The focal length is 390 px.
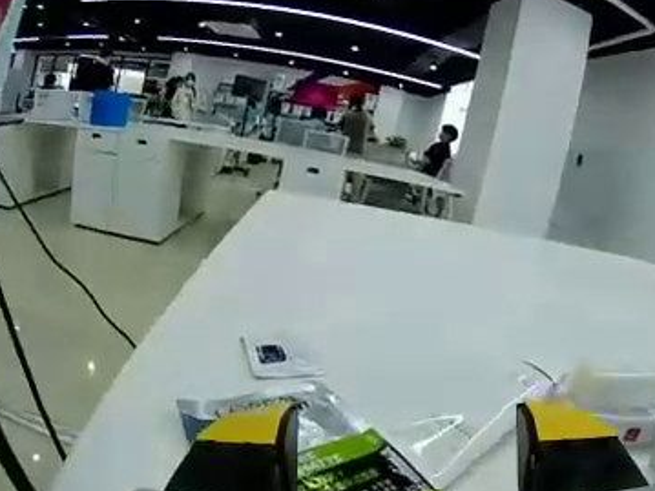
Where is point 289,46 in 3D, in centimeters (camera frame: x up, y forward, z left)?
(285.1, 507.8, 66.0)

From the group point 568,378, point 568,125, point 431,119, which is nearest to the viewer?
point 568,378

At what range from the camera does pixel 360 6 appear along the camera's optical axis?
4029mm

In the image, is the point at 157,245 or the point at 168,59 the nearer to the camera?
the point at 157,245

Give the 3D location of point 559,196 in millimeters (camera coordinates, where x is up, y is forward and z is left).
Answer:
(494, 3379, -2326)

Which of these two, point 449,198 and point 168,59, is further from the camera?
point 168,59

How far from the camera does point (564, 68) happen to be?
7.704 feet

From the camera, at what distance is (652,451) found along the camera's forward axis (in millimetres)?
201

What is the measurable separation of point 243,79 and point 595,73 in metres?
4.585

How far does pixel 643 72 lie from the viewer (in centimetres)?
226.8

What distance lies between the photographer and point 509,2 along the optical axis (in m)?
2.439

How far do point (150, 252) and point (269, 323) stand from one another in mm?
2265

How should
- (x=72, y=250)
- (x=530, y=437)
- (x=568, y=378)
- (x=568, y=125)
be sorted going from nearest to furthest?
(x=530, y=437) → (x=568, y=378) → (x=72, y=250) → (x=568, y=125)

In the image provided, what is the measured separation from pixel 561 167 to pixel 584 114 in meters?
1.148

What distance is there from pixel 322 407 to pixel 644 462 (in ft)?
0.869

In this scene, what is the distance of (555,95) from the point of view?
2.419 meters

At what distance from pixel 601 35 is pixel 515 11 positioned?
3.988 feet

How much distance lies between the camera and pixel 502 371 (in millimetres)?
336

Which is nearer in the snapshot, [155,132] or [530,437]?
[530,437]

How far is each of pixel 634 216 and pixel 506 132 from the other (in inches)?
50.55

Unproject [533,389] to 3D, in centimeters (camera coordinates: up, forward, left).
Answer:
(-12.1, 26.7, -16.3)

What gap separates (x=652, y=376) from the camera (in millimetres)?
259

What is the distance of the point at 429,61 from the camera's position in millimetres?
4845
